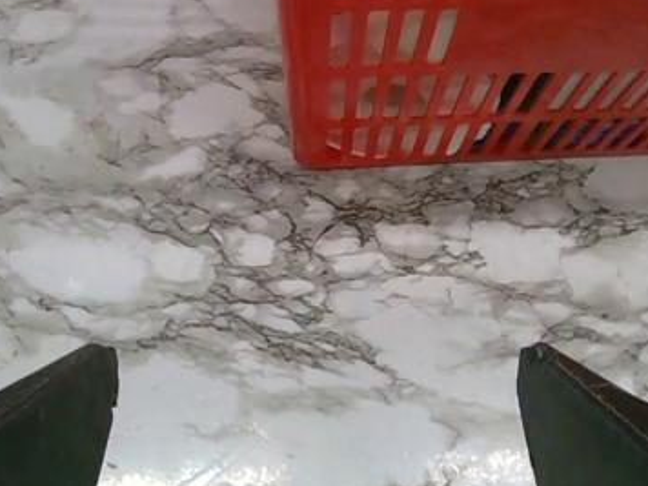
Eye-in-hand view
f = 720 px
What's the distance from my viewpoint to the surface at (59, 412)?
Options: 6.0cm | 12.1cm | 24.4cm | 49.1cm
12.1cm
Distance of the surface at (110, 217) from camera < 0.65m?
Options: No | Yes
Yes
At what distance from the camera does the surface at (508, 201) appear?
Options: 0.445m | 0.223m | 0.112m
0.445m
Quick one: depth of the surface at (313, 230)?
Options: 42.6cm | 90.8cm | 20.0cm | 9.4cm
42.6cm
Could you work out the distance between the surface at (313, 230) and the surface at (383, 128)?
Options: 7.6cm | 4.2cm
7.6cm
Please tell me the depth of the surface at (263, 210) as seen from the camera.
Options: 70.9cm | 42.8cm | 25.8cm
42.8cm
